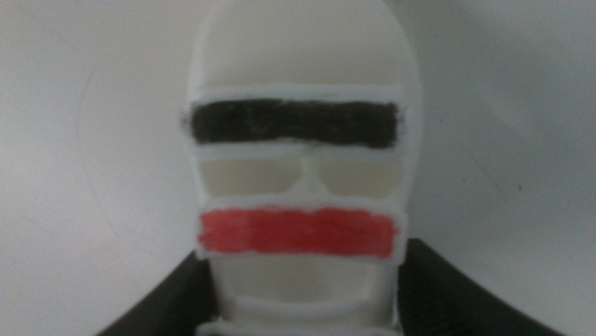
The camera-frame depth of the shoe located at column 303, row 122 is 7.9 centimetres.
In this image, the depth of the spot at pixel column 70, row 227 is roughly 13.2 centimetres.
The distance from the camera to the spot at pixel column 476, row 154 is 11.7 centimetres.
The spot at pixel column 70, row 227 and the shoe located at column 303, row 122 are 9.3 centimetres apart.
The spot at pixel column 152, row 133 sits 11.9 centimetres from the camera.
